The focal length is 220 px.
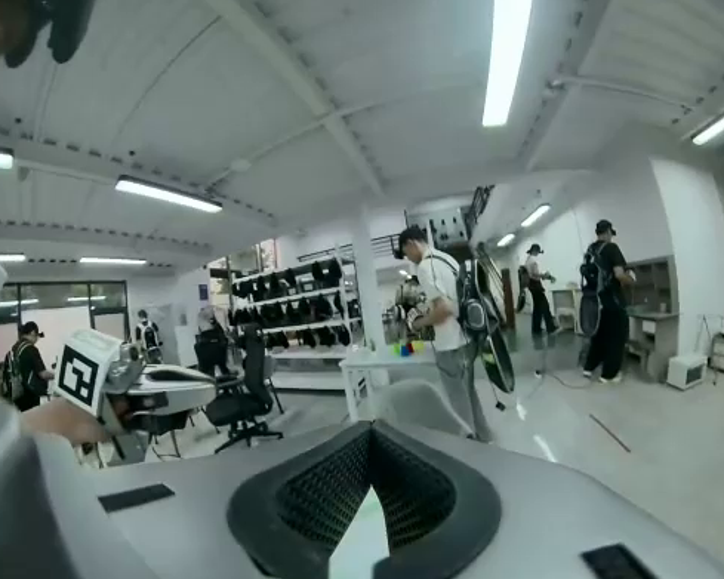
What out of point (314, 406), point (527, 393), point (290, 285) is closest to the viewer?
point (527, 393)

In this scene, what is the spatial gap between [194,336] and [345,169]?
540.9 cm

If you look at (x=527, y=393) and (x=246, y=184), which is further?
(x=246, y=184)

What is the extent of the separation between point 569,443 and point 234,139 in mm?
3825

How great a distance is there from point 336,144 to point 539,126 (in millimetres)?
2158

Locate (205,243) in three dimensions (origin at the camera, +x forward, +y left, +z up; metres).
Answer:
(4.044, 3.161, 0.967)

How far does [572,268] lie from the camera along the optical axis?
305.8cm

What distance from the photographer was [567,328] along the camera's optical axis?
297.3cm

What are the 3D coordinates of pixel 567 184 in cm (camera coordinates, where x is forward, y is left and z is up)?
(280.7, -347.3, 190.9)

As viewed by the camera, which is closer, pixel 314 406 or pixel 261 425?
pixel 261 425

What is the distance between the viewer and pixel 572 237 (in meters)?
2.978

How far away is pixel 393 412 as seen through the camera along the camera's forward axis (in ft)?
3.137

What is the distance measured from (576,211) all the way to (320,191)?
4.192 meters

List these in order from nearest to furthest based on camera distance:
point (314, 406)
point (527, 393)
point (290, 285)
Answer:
point (527, 393)
point (314, 406)
point (290, 285)

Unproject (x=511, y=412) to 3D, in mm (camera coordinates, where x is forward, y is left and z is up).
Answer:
(1674, -1422, -1158)

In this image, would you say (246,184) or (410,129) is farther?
(246,184)

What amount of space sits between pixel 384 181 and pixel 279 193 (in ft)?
4.908

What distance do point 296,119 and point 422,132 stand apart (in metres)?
1.248

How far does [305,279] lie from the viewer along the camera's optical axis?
3.110 m

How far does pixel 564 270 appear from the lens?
10.764 ft

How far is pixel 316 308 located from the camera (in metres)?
2.869

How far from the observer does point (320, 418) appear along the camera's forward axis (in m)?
2.280

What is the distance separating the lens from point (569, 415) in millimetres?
1303
